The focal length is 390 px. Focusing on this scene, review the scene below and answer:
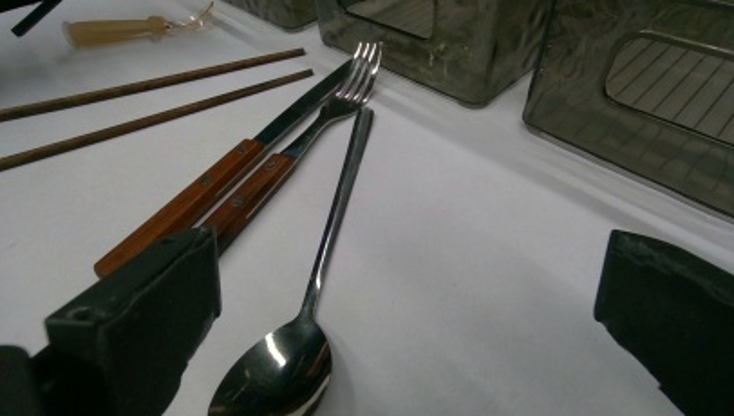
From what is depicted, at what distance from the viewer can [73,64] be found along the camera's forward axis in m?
0.32

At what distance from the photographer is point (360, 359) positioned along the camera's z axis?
0.14 meters

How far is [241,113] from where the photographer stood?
0.25 metres

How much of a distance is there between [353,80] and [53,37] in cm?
31.5

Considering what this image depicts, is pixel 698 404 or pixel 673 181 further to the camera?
pixel 673 181

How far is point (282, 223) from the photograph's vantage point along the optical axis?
184 millimetres

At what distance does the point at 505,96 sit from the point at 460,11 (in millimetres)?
58

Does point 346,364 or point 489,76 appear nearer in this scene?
point 346,364

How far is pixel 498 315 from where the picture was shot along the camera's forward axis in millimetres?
144

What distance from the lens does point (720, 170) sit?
15.8 centimetres

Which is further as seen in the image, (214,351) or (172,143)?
(172,143)

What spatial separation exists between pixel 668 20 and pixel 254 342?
0.19m

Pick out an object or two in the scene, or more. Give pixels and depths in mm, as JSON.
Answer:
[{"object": "spoon", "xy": [295, 349], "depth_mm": 131}]

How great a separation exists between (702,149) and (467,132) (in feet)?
0.33

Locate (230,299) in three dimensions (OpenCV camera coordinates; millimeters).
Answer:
(-55, 37, 159)

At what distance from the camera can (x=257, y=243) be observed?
0.18m

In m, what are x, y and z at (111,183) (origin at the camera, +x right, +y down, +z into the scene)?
(-0.142, -0.014, 0.216)

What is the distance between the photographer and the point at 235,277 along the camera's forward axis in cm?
16.6
